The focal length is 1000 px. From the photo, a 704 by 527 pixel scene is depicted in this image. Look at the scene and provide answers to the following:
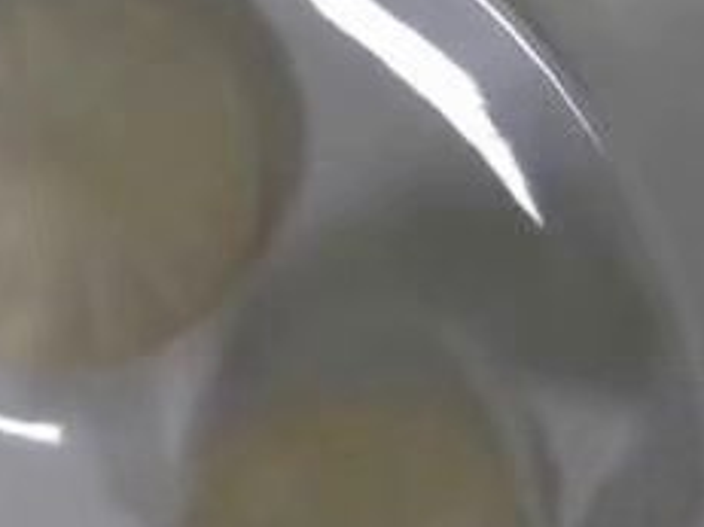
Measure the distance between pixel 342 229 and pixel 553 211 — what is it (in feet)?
0.15

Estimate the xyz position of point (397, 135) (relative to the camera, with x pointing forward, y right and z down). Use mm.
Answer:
(224, 10, -28)

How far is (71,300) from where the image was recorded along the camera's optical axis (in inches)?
8.28

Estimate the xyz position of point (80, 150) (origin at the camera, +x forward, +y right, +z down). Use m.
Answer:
(0.208, -0.056, -0.023)

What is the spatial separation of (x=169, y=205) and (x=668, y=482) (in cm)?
13.1

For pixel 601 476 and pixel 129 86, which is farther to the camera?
pixel 601 476

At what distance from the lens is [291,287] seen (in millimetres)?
228

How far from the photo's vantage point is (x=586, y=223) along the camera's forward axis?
0.23 metres

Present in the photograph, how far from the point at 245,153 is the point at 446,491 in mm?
90

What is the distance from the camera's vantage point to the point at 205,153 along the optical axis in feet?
0.70

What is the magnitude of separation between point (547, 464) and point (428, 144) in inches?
3.12

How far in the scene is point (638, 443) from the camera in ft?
0.76

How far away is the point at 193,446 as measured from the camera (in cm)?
22.7

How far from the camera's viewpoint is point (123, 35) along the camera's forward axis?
0.693 feet

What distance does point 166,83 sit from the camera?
21.2 cm

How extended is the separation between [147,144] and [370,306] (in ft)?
0.20

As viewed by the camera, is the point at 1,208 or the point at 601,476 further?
the point at 601,476

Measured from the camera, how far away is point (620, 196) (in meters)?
0.23

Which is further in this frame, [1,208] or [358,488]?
[358,488]

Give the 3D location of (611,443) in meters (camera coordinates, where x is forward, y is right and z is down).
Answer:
(0.231, 0.060, 0.042)

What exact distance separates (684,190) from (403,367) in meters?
0.08
